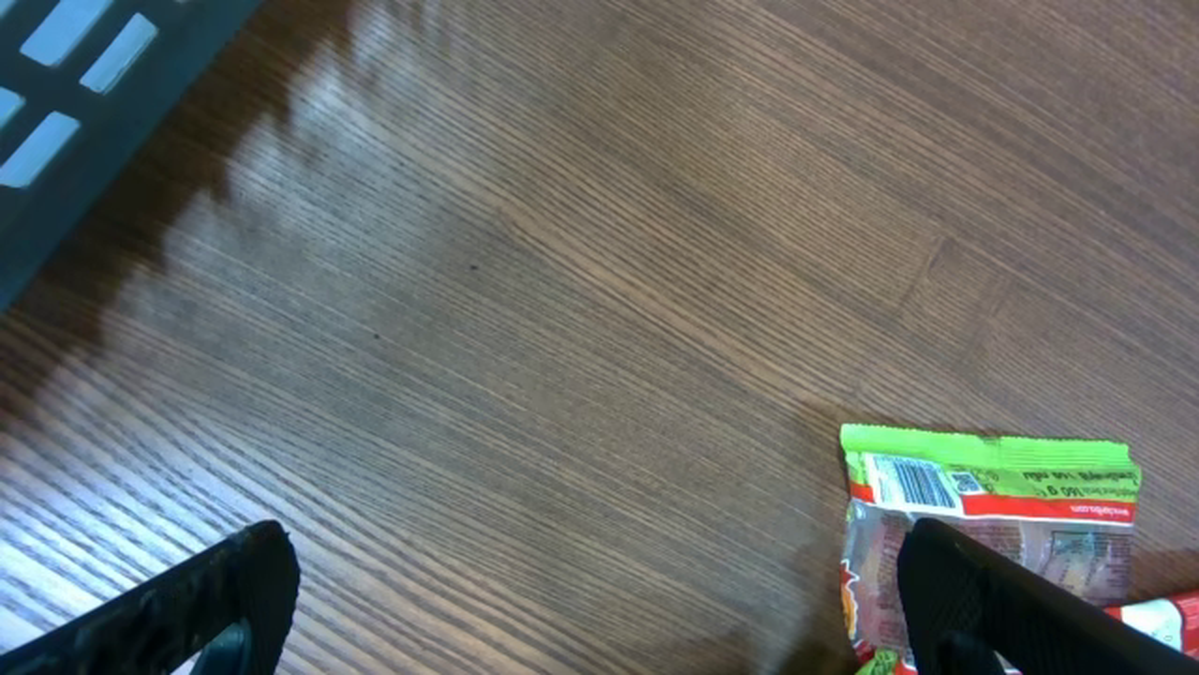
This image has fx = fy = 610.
Question: Could you tell me the width of the barcode label at [909, 480]? Answer in inches. Digits only.
Answer: 0.8

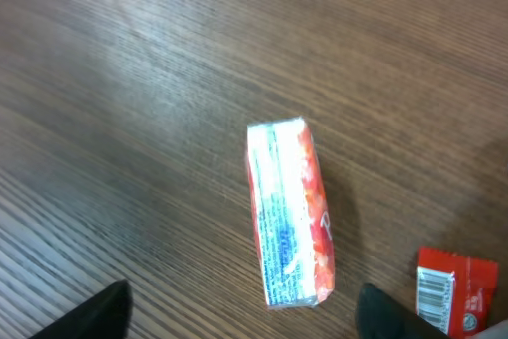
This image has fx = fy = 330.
Question: Could you tell me the width of the packet at [292, 234]? Answer in inches. Digits only.
Answer: 1.1

